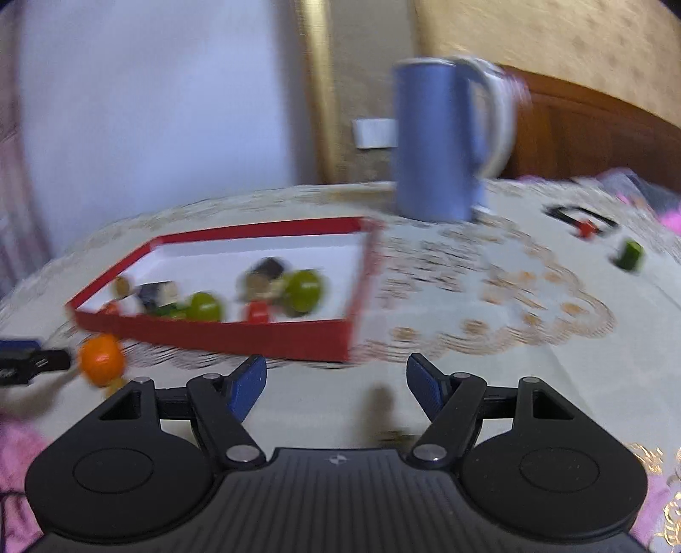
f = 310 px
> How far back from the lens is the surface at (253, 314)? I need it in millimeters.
roughly 226 mm
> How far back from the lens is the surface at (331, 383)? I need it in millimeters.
roughly 187 mm
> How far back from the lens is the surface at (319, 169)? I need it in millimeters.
roughly 901 mm
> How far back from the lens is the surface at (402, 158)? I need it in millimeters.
roughly 409 mm
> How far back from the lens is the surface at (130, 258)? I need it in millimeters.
roughly 355 mm
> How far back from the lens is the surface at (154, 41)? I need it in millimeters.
roughly 711 mm
